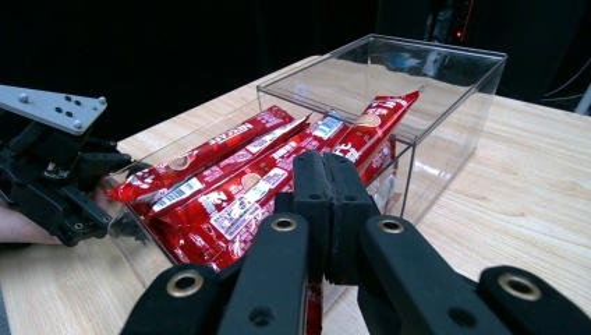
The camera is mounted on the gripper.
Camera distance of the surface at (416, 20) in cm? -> The surface at (416, 20) sits about 130.3 centimetres away.
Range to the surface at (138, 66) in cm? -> The surface at (138, 66) sits about 98.4 centimetres away.
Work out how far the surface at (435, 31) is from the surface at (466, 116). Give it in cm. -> Estimated: 169.7 centimetres.
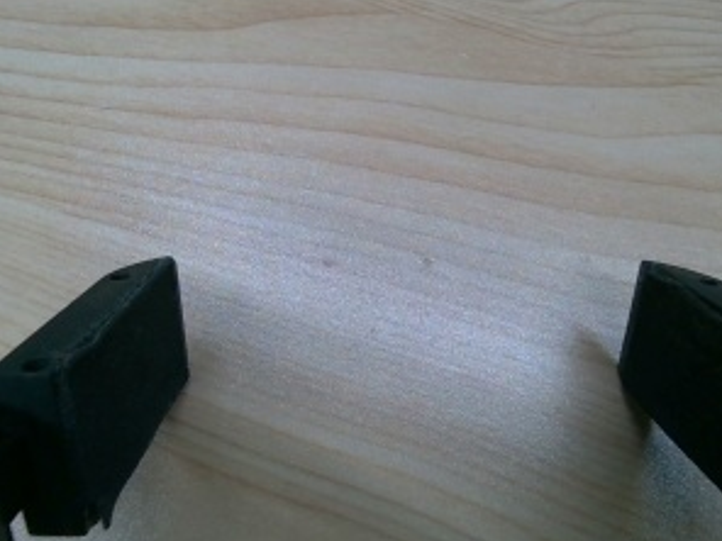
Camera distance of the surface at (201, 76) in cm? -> The surface at (201, 76) sits about 13.3 centimetres away.
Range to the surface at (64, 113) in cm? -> The surface at (64, 113) sits about 12.7 centimetres away.
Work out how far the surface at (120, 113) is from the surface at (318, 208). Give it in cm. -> Estimated: 5.6 centimetres.
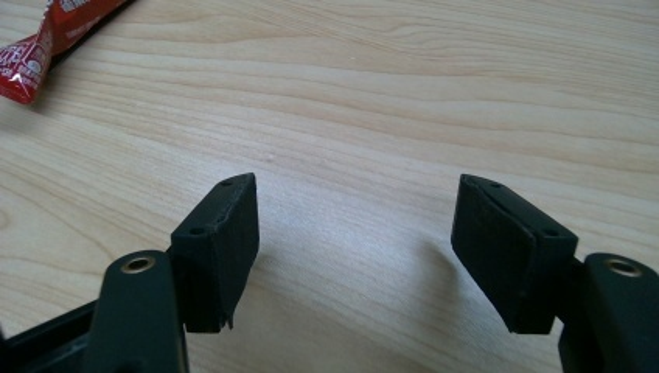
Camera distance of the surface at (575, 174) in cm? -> The surface at (575, 174) sits about 12.8 centimetres away.
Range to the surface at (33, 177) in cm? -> The surface at (33, 177) sits about 12.2 centimetres away.
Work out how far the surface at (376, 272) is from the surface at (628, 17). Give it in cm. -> Estimated: 20.3 centimetres.
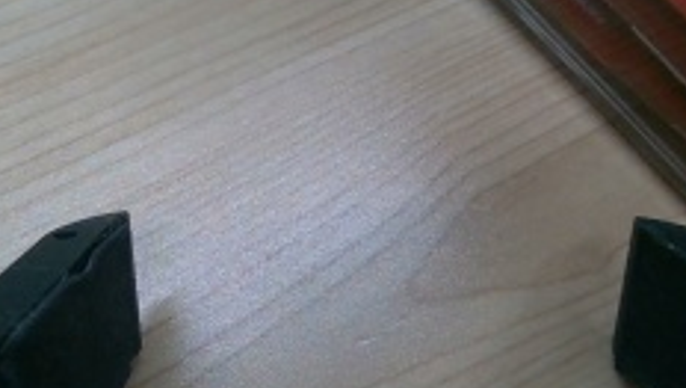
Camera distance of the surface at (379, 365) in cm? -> The surface at (379, 365) sits about 10.4 centimetres away.
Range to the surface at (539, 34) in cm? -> The surface at (539, 34) sits about 13.8 centimetres away.
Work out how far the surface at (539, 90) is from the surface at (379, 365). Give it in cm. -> Estimated: 6.7 centimetres.
